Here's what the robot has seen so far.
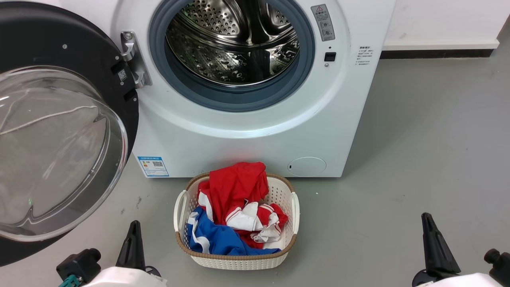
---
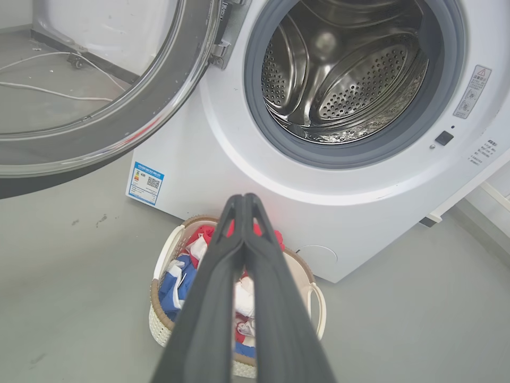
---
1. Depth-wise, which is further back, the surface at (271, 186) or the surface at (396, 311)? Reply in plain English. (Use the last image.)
Of the surface at (271, 186) and the surface at (396, 311), the one farther from the camera is the surface at (396, 311).
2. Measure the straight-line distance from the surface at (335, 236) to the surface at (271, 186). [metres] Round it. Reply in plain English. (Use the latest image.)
The distance of the surface at (335, 236) from the surface at (271, 186) is about 0.20 m.
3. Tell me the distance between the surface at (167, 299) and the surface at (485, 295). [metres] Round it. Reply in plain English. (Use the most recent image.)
The straight-line distance between the surface at (167, 299) and the surface at (485, 295) is 1.33 m.
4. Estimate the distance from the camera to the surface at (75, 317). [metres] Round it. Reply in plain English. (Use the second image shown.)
Seen from the camera, the surface at (75, 317) lies at a depth of 0.45 m.
